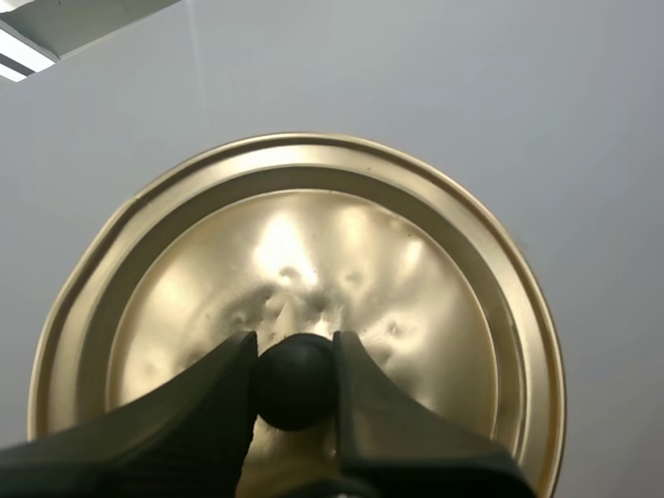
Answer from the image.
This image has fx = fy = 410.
Input: Would you say the spot at pixel (445, 58) is behind the spot at pixel (570, 273), depth-wise, from the camera's view? Write 1 for yes and 0 for no.
Output: 1
Input: In this photo, does the spot at pixel (631, 178) lie less than 0.46 meters from the point the shot was taken from? Write 1 for yes and 0 for no.
Output: 1
Input: Depth reading at the spot at pixel (80, 175)?
Output: 0.249 meters
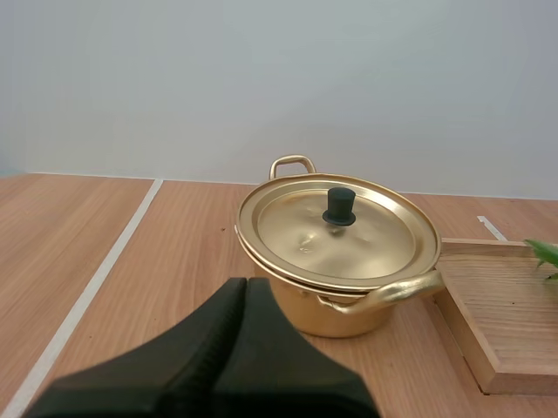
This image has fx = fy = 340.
Input: Would you say the spot at pixel (319, 121) is behind the black knob at (340, 205), depth-wise, from the camera's view? Write 1 for yes and 0 for no.
Output: 1
Input: In this photo, does the pot at (336, 262) lie less than 0.1 meters from the point the shot was taken from? Write 1 for yes and 0 for no.
Output: 0
Input: Depth reading at the spot at pixel (158, 317)?
Output: 0.278 meters
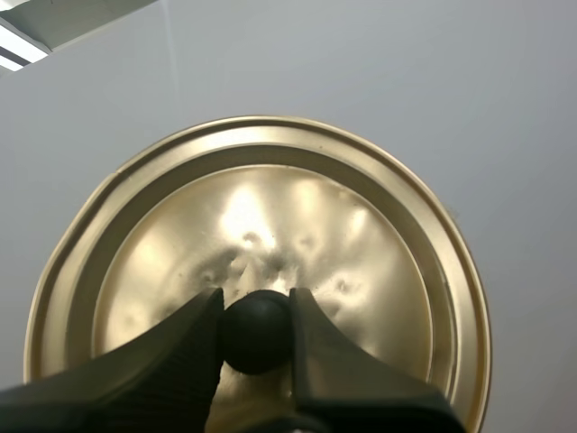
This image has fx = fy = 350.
Input: In this photo, does the spot at pixel (429, 80) lie less than 0.2 meters from the point the shot was taken from? Write 1 for yes and 0 for no.
Output: 0
Input: Depth reading at the spot at pixel (421, 97)?
Output: 0.244 meters
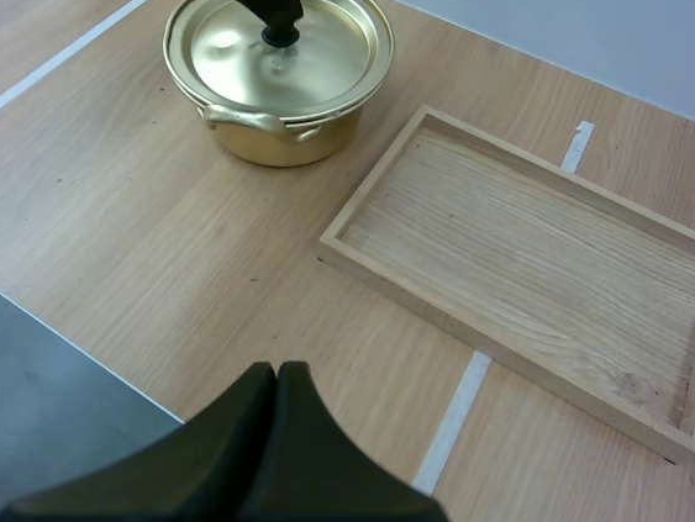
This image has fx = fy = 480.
Input: In this photo, does the spot at pixel (77, 233) lie less than 0.73 meters from the point the shot was taken from? Write 1 for yes and 0 for no.
Output: 1
Input: Depth reading at the spot at pixel (166, 464)?
Output: 0.066 meters
